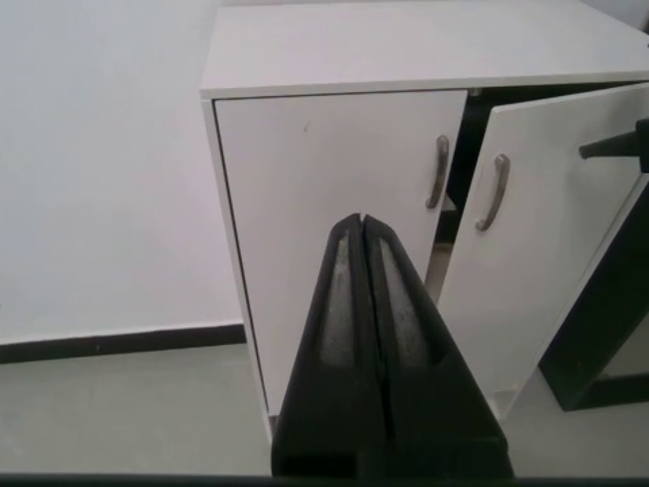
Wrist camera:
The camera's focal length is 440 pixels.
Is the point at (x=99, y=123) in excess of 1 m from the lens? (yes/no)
no
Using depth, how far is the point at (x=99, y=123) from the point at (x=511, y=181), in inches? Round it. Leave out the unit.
26
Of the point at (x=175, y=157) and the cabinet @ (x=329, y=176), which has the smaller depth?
cabinet @ (x=329, y=176)
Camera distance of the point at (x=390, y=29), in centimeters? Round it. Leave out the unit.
56
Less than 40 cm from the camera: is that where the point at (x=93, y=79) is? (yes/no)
no
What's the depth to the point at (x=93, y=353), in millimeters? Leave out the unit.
1146
